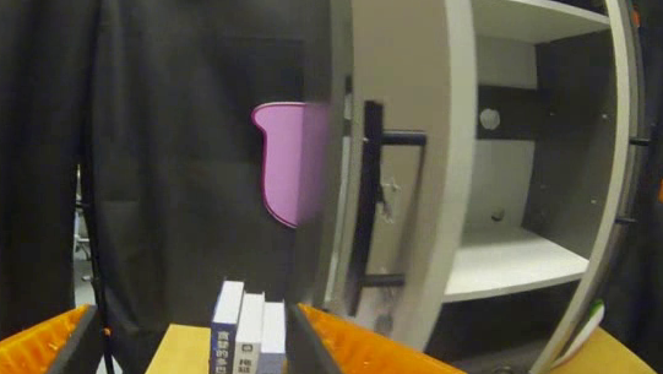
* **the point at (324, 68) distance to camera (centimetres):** 44
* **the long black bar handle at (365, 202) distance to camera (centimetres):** 23
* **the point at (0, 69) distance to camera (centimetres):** 34
